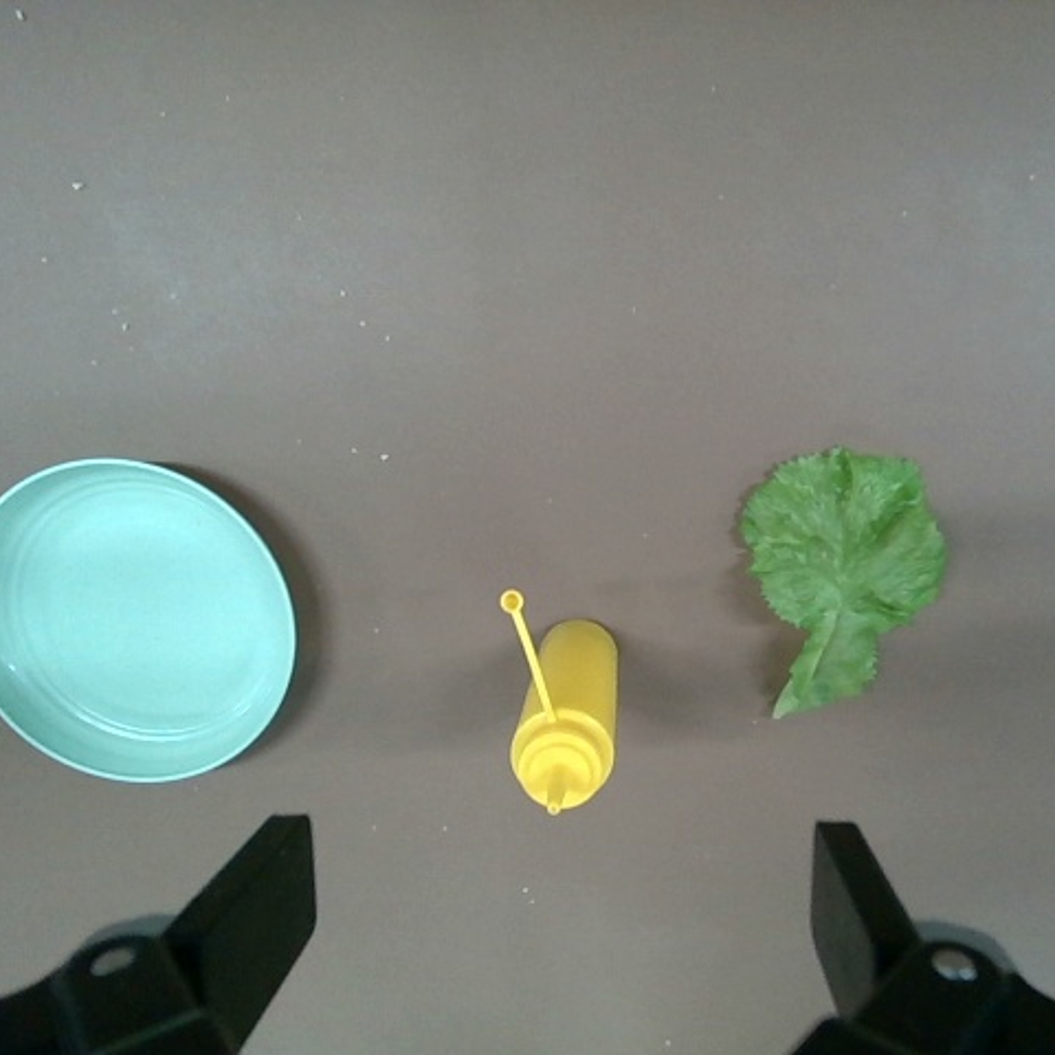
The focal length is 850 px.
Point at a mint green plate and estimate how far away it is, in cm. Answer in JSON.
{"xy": [126, 616], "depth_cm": 51.4}
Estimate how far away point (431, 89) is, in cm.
46.1
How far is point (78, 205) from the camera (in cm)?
47.3
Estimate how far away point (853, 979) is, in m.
0.12
